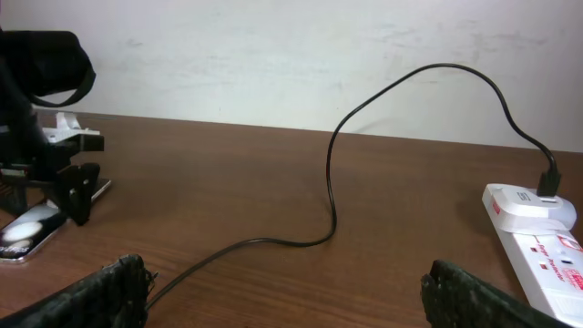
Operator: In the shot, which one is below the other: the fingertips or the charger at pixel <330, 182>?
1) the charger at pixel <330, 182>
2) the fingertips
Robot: 2
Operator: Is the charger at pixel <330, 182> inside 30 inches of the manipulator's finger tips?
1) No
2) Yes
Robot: 2
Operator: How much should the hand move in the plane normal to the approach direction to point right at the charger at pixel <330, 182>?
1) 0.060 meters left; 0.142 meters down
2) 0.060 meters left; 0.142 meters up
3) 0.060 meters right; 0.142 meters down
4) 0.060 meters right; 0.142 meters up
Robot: 3
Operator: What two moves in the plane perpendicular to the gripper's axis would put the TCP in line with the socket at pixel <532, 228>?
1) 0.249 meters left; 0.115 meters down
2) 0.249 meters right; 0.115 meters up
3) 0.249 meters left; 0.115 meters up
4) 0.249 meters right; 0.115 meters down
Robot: 4
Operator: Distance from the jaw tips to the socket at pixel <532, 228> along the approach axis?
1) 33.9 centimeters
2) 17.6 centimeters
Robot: 2
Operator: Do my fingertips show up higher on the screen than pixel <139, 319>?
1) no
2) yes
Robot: 2
